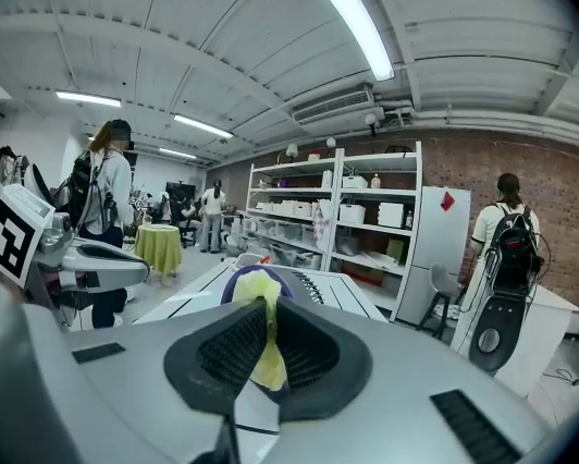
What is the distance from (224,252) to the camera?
11.139 feet

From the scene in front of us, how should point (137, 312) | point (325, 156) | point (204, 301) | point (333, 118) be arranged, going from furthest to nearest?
point (325, 156), point (333, 118), point (137, 312), point (204, 301)

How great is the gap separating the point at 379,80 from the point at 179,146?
18.074 feet

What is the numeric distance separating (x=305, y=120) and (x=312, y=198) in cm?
138.3

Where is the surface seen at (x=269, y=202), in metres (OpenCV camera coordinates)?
(-0.456, -0.684, 3.695)

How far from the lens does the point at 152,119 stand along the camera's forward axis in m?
2.538

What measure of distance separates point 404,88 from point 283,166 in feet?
7.167

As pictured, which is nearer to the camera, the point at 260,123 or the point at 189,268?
the point at 189,268

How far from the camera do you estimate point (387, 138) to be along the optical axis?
217.2 centimetres

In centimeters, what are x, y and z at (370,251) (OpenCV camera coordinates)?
(118.0, 28.6, 230.8)

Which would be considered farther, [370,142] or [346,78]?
[370,142]

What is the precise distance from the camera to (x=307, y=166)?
2.498 meters

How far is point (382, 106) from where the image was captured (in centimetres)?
177.9

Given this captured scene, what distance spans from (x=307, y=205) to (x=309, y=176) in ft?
3.064

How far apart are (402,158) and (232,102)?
2.828 meters

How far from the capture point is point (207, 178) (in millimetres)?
5615

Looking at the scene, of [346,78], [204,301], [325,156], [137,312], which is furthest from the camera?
[325,156]

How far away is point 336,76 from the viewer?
1611mm

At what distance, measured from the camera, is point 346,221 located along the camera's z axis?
6.721 feet

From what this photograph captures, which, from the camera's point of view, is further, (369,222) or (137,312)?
(369,222)

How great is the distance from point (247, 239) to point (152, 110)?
11.391 feet

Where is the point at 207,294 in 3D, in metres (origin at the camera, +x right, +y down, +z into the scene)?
(-0.235, 0.187, 0.433)

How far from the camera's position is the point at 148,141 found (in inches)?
141.73
